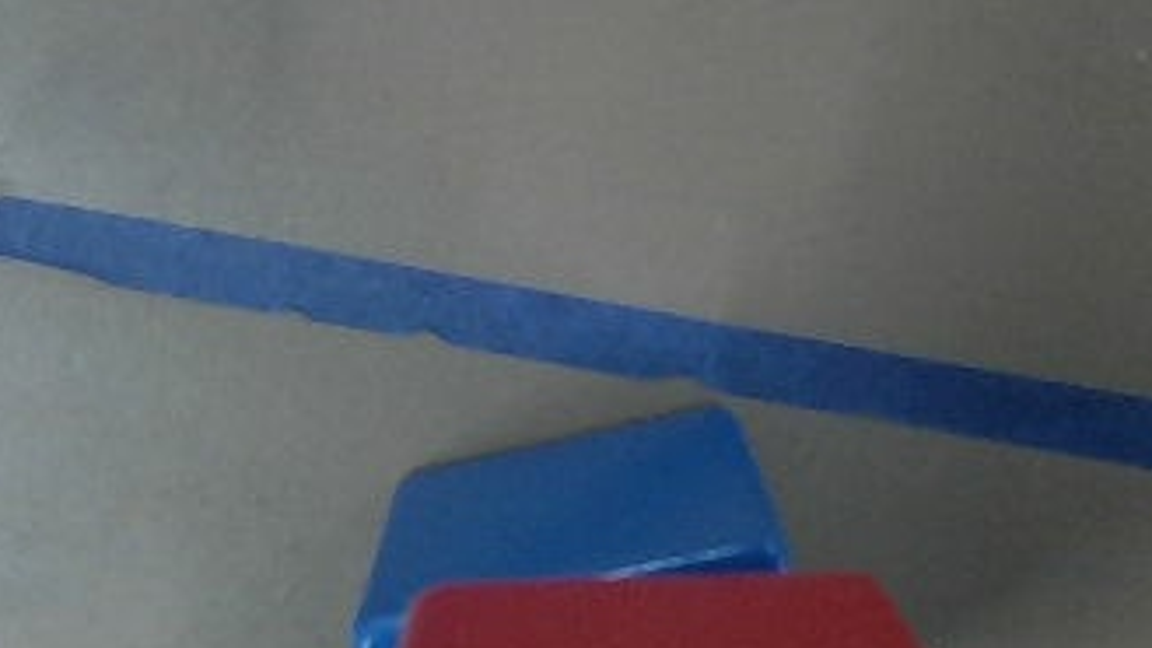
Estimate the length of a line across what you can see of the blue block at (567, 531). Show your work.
True size ~ 5.0 cm
Endpoints: (363, 605), (755, 465)
Apparent size = sqrt((755 - 363)**2 + (605 - 465)**2) = 416 px
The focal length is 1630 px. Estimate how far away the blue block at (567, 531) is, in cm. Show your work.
Distance = focal length * true size / apparent size = 1630 * 5.0 / 416 = 19.6 cm
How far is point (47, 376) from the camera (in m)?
0.224
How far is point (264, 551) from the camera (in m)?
0.229
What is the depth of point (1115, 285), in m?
0.219
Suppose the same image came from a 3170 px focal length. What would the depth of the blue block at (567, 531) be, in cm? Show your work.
Distance = focal length * true size / apparent size = 3170 * 5.0 / 416 = 38.1 cm
